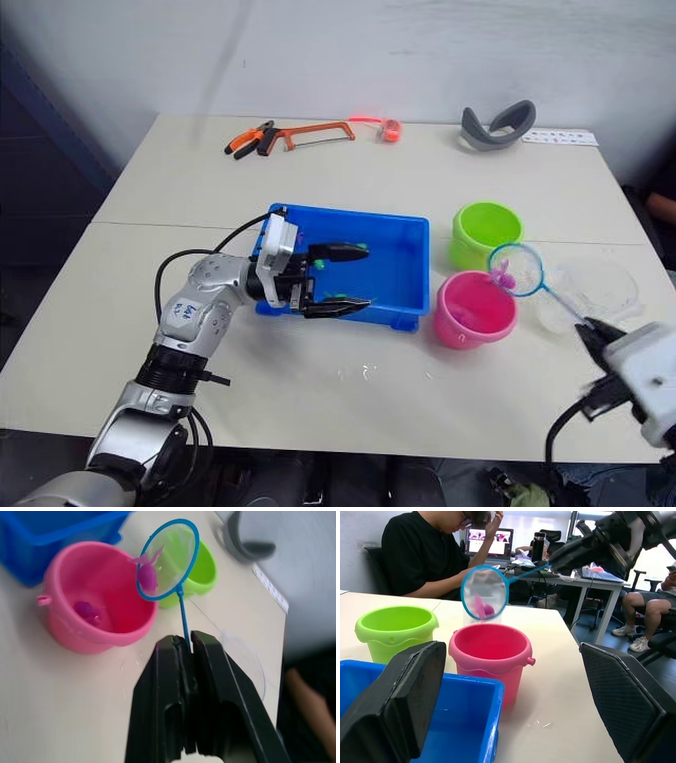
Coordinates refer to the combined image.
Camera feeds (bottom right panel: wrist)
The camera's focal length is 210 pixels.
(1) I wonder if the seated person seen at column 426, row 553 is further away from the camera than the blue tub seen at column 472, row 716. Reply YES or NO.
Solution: YES
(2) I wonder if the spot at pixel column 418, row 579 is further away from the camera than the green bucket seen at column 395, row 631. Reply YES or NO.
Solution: YES
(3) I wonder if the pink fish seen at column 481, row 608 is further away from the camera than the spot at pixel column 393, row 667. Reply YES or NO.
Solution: YES
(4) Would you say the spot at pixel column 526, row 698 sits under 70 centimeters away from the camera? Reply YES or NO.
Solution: YES
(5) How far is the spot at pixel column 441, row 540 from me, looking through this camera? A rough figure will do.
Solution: around 94 centimeters
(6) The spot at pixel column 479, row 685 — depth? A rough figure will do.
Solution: around 24 centimeters
